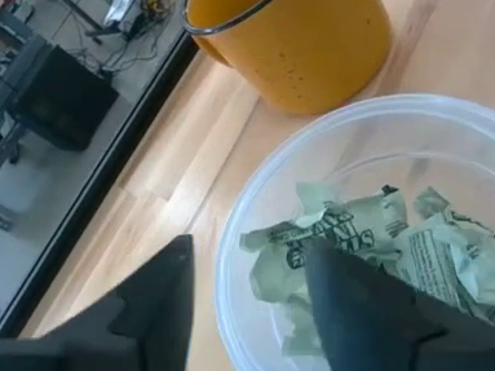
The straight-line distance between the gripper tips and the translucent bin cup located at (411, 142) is 8 cm.
